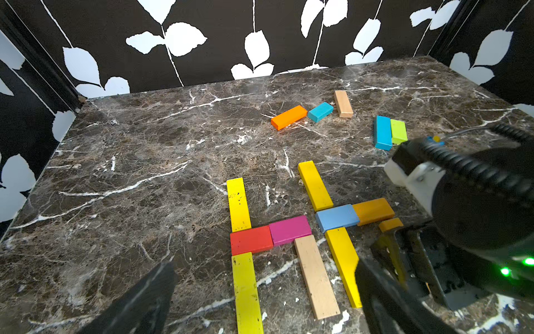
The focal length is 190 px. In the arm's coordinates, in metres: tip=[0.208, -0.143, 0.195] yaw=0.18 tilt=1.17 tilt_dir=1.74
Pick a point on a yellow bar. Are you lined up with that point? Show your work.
Yellow bar: at (245, 290)
Where the gripper would land if it went straight down: (260, 305)
Error right in the picture ≈ -0.018 m
Error up in the picture ≈ 0.013 m
Picture right, in the arm's axes = (cos(yaw), sin(yaw)) = (cos(0.18), sin(0.18)) = (0.984, 0.179)
Picture up, in the arm's axes = (-sin(yaw), cos(yaw)) = (-0.179, 0.984)
Move = error right * picture right + error up * picture up = -0.018 * (0.984, 0.179) + 0.013 * (-0.179, 0.984) = (-0.020, 0.010) m
New position = tip + move = (0.208, -0.143) + (-0.020, 0.010) = (0.188, -0.133) m
Distance to move = sqrt((-0.020)^2 + 0.010^2) = 0.022 m
Lined up (within 0.02 m)? 0.022 >= 0.02, so no
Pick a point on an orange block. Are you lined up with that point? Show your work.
Orange block: at (297, 113)
Where the gripper would land if it went straight down: (260, 305)
Error right in the picture ≈ 0.090 m
Error up in the picture ≈ 0.353 m
Picture right, in the arm's axes = (cos(yaw), sin(yaw)) = (cos(0.18), sin(0.18)) = (0.984, 0.179)
Picture up, in the arm's axes = (-sin(yaw), cos(yaw)) = (-0.179, 0.984)
Move = error right * picture right + error up * picture up = 0.090 * (0.984, 0.179) + 0.353 * (-0.179, 0.984) = (0.025, 0.363) m
New position = tip + move = (0.208, -0.143) + (0.025, 0.363) = (0.233, 0.220) m
Distance to move = sqrt(0.025^2 + 0.363^2) = 0.364 m
Lined up (within 0.02 m)? 0.364 >= 0.02, so no
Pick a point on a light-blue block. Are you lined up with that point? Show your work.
Light-blue block: at (338, 217)
Where the gripper would land if it went straight down: (260, 305)
Error right in the picture ≈ 0.123 m
Error up in the picture ≈ 0.104 m
Picture right, in the arm's axes = (cos(yaw), sin(yaw)) = (cos(0.18), sin(0.18)) = (0.984, 0.179)
Picture up, in the arm's axes = (-sin(yaw), cos(yaw)) = (-0.179, 0.984)
Move = error right * picture right + error up * picture up = 0.123 * (0.984, 0.179) + 0.104 * (-0.179, 0.984) = (0.102, 0.124) m
New position = tip + move = (0.208, -0.143) + (0.102, 0.124) = (0.310, -0.019) m
Distance to move = sqrt(0.102^2 + 0.124^2) = 0.161 m
Lined up (within 0.02 m)? 0.161 >= 0.02, so no
